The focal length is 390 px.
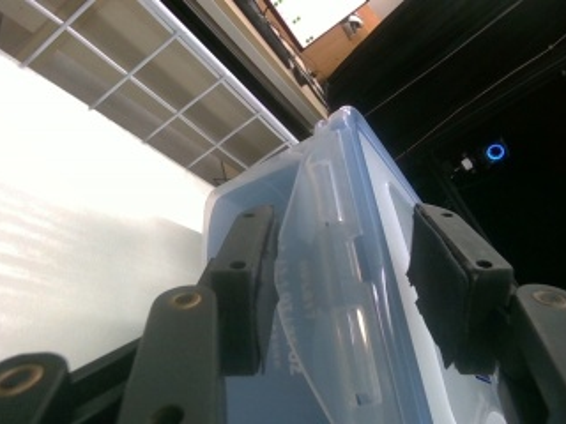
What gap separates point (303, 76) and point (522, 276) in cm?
112.0

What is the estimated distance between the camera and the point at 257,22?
134.0 cm

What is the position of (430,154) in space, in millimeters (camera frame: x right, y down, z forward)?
(509, -198, 1292)

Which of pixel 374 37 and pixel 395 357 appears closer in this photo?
pixel 395 357

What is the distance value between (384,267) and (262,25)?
144.7cm

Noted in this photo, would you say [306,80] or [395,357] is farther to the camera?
[306,80]

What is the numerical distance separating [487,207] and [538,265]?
233 millimetres

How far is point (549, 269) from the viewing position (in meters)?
1.059

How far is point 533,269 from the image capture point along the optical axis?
1081mm

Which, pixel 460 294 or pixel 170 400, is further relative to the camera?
pixel 460 294

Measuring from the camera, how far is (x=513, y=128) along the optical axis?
121.9 cm

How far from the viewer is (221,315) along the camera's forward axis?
77 millimetres

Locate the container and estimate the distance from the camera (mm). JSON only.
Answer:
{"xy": [329, 265], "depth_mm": 93}

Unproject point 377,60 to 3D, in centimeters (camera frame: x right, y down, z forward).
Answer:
(42.8, -68.3, 170.7)

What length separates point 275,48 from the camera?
1.432m

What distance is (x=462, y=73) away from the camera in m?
1.164

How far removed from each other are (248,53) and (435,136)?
2.200 feet

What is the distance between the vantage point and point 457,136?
1.236 meters
